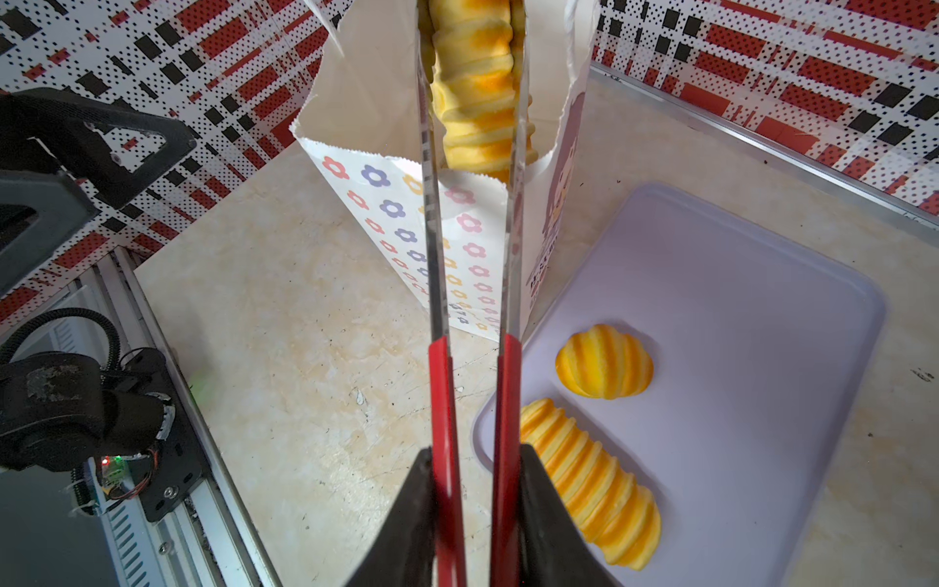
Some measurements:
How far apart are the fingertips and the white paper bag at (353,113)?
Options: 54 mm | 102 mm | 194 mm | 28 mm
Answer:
194 mm
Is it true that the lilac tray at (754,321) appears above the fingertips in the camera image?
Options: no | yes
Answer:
yes
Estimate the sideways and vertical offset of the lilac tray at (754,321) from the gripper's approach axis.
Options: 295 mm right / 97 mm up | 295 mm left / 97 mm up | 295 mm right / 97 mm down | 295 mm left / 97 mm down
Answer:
295 mm right / 97 mm down
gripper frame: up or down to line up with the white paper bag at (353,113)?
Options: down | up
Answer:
up
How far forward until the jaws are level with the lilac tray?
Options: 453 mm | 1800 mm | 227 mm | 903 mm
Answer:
227 mm
